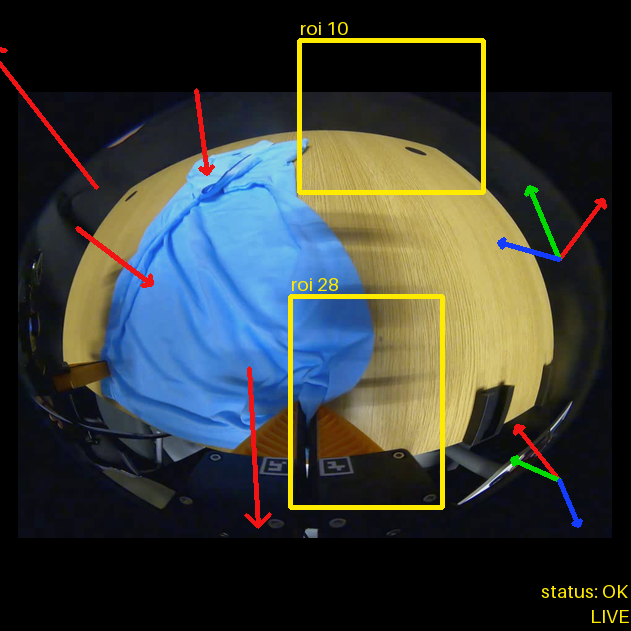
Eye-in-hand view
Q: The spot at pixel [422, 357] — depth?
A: 5.7 in
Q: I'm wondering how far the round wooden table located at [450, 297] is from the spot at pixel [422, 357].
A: 2.9 in
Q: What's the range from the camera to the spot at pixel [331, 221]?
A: 7.3 in
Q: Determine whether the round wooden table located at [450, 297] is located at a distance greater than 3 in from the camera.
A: yes
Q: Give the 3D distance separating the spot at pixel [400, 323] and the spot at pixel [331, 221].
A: 5.2 in
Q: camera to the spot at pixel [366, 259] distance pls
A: 6.8 in
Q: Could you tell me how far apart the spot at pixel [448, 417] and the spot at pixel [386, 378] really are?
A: 3.3 in
